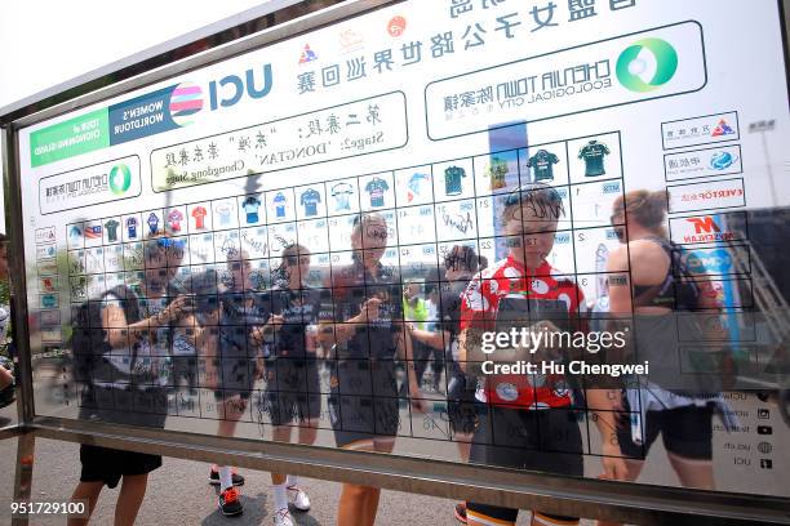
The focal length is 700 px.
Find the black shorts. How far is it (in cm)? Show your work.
Position in the image: (673, 433)
Endpoints: (617, 438), (711, 428)
Size in pixels = √((711 − 617)² + (438 − 428)²) = 95 px
Real size ≈ 36.5 cm
Depth = focal length × real size ÷ size in pixels = 700 × 36.5 ÷ 95 = 268.9 cm
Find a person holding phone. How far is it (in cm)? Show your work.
Position in the image: (234, 365)
Endpoints: (226, 515), (242, 252)
Size in pixels = √((242 − 226)² + (515 − 252)²) = 263 px
Real size ≈ 145.1 cm
Depth = focal length × real size ÷ size in pixels = 700 × 145.1 ÷ 263 = 386.2 cm
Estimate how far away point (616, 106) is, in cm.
277.6
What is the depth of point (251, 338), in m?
3.77
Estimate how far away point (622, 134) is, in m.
2.77
